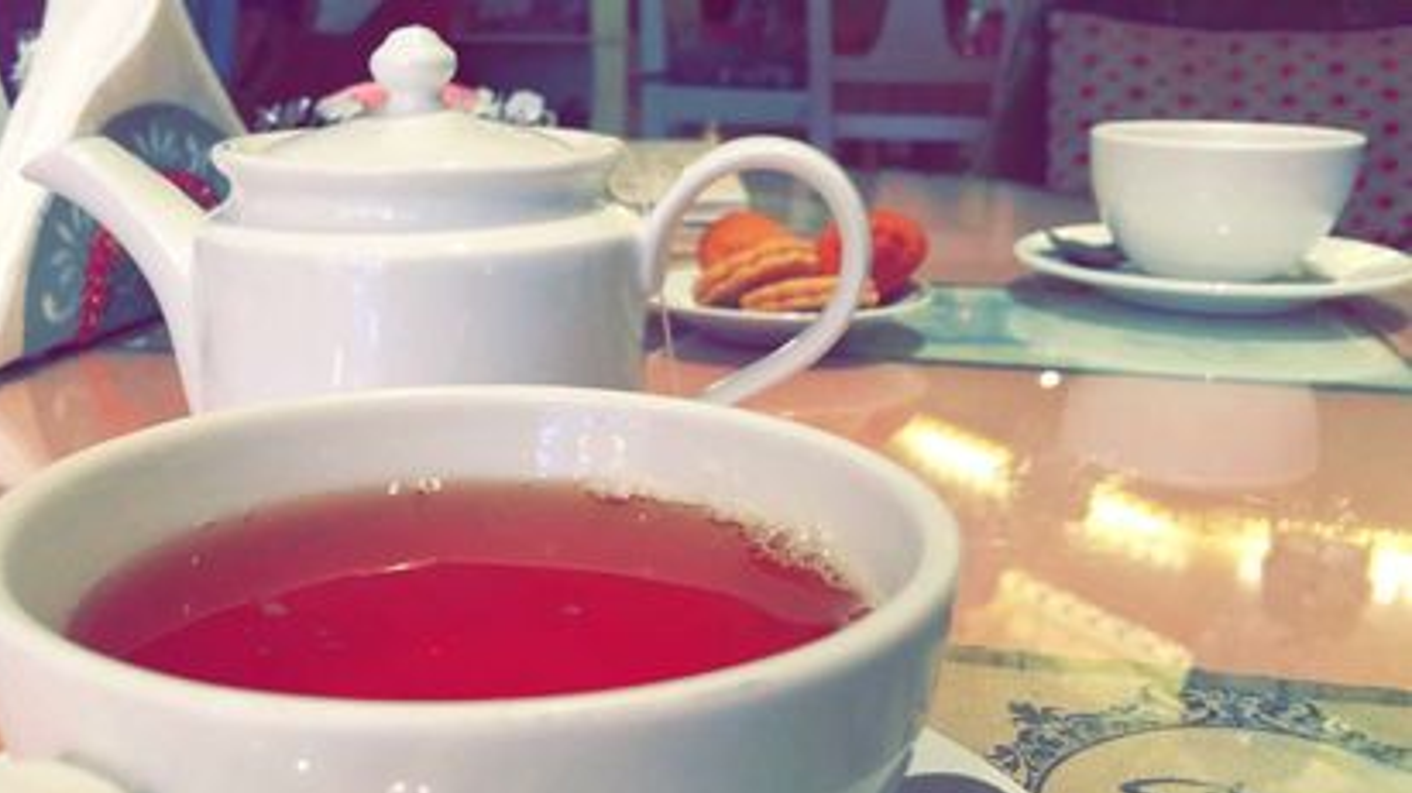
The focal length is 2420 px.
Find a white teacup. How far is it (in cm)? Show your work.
Pixel: (1221, 193)
Edge pixels: (1097, 193), (1351, 190)
Size in pixels = sqrt((1351 - 1097)^2 + (193 - 190)^2) = 254 px
Actual size: about 8.9 cm
Depth = focal length * actual size / size in pixels = 2420 * 8.9 / 254 = 84.8 cm
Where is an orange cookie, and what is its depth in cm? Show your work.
Pixel: (802, 296)
Edge pixels: (740, 300), (877, 293)
Size in pixels = sqrt((877 - 740)^2 + (300 - 293)^2) = 137 px
Actual size: about 4.5 cm
Depth = focal length * actual size / size in pixels = 2420 * 4.5 / 137 = 79.5 cm
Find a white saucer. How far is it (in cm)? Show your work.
Pixel: (764, 320)
Edge pixels: (657, 303), (925, 303)
Size in pixels = 925 - 657 = 268 px
Actual size: about 8.8 cm
Depth = focal length * actual size / size in pixels = 2420 * 8.8 / 268 = 79.5 cm
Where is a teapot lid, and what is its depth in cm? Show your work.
Pixel: (417, 139)
Edge pixels: (221, 145), (613, 139)
Size in pixels = sqrt((613 - 221)^2 + (145 - 139)^2) = 392 px
Actual size: about 9.6 cm
Depth = focal length * actual size / size in pixels = 2420 * 9.6 / 392 = 59.3 cm
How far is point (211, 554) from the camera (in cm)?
46.5
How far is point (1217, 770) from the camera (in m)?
0.509
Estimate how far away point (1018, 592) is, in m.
0.583
